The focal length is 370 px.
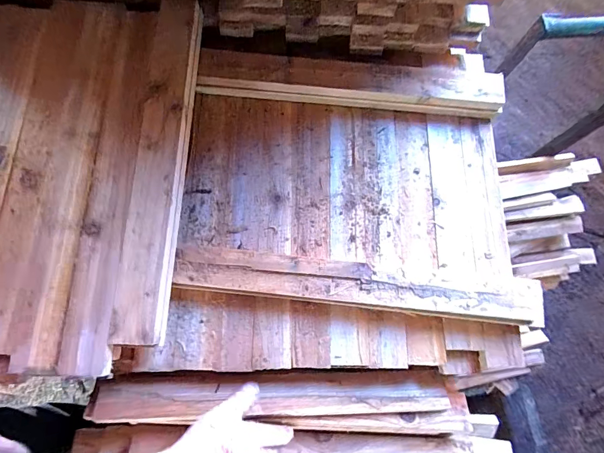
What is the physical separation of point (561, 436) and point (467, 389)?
1.759 ft

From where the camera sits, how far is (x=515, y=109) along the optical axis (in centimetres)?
199.4

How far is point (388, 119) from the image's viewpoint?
58.6cm

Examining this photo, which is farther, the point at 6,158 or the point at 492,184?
the point at 492,184

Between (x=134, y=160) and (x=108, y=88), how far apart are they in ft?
0.42

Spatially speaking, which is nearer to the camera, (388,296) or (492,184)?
(388,296)

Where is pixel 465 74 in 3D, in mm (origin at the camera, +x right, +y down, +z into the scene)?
(256, -238, 573)

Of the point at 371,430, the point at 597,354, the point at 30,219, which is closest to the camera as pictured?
the point at 30,219

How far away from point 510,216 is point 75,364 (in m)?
1.24

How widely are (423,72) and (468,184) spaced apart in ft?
0.61

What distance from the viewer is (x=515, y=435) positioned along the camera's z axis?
1621 millimetres

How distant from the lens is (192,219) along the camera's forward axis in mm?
533

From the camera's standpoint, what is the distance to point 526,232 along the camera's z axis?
47.54 inches

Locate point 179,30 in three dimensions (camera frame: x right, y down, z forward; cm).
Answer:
(-17.5, -27.9, 52.1)

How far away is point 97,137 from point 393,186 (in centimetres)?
41.8

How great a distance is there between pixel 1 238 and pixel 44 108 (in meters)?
0.18

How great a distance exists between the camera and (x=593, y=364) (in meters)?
1.70

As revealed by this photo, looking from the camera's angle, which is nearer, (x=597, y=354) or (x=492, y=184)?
(x=492, y=184)

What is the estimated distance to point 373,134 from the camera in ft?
1.89

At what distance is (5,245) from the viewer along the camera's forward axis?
1.440 ft

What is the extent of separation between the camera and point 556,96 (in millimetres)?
2206

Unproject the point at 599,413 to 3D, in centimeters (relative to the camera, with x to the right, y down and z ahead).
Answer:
(134.4, 84.4, 165.4)

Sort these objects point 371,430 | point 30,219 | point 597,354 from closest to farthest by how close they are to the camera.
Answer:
point 30,219 → point 371,430 → point 597,354
